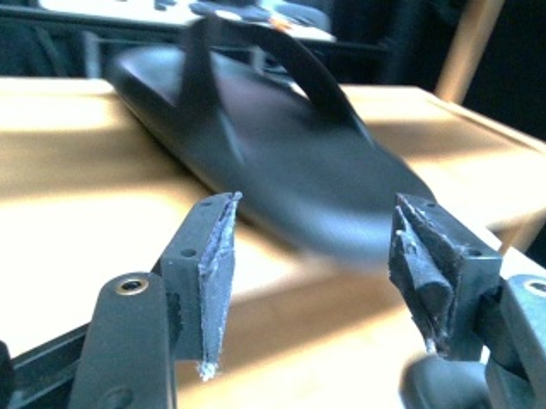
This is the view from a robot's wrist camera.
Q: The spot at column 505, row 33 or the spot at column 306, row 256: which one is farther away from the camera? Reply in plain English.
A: Between the spot at column 505, row 33 and the spot at column 306, row 256, the greater distance from the camera belongs to the spot at column 505, row 33.
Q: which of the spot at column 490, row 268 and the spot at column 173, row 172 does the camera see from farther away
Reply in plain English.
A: Checking the spot at column 490, row 268 against the spot at column 173, row 172, the farther from the camera turns out to be the spot at column 173, row 172.
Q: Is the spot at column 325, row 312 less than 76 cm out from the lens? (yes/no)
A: Yes
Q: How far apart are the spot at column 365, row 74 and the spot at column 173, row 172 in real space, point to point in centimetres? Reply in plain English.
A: A string stretched from the spot at column 365, row 74 to the spot at column 173, row 172 would measure 136.3 cm.
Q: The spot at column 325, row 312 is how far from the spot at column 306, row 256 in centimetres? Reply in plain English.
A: Straight-line distance, the spot at column 306, row 256 to the spot at column 325, row 312: 24.2 cm.
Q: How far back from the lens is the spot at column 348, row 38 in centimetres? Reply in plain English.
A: The camera sees the spot at column 348, row 38 at a depth of 137.8 cm.
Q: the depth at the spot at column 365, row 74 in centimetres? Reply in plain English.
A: In camera coordinates, the spot at column 365, row 74 has a depth of 140.5 cm.
